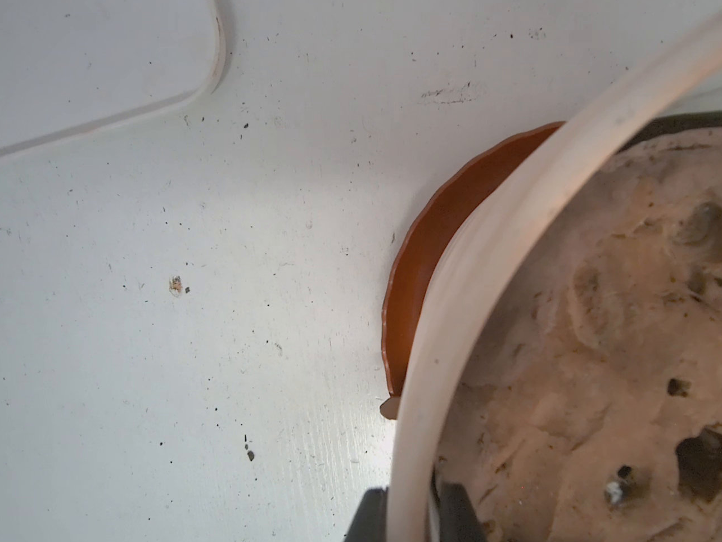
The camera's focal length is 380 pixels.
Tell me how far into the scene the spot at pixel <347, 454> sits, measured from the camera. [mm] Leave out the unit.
231
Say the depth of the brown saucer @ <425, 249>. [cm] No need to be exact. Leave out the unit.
20
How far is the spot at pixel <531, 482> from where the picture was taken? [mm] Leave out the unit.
106
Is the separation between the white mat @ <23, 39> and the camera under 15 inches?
Yes
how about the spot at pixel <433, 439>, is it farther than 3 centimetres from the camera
Yes
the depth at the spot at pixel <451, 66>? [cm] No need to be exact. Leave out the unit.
19
